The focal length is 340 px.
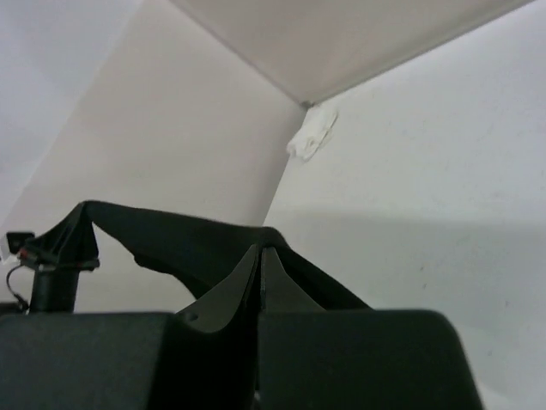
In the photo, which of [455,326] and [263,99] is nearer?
[455,326]

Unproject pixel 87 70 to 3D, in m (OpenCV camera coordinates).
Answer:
(-0.444, -0.320, 0.801)

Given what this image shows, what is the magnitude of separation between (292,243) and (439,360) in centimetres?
77.5

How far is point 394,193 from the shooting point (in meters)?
0.611

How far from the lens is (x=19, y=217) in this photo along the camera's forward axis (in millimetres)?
712

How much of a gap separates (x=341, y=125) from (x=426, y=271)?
0.480m

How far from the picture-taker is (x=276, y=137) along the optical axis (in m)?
1.103

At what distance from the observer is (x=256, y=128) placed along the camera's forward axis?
3.477ft

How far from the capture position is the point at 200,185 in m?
0.946

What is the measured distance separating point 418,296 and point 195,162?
673 millimetres

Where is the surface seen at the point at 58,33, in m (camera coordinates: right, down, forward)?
(-0.494, -0.396, 0.773)

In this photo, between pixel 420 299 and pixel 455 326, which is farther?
pixel 420 299

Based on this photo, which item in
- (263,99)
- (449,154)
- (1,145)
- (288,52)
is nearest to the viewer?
(449,154)

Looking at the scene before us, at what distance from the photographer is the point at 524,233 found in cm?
41.0

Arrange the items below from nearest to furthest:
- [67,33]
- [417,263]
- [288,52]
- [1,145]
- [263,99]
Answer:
[417,263] < [1,145] < [67,33] < [288,52] < [263,99]

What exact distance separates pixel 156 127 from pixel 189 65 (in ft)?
0.686

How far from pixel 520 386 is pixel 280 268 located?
387 mm

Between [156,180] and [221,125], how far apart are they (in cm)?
25.6

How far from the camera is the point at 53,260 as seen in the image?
1.472ft

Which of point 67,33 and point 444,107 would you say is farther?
point 67,33

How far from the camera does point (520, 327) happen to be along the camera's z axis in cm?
37.1

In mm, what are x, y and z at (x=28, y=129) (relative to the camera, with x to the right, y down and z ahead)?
(-534, -165, 731)

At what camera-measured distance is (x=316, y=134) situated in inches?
36.39
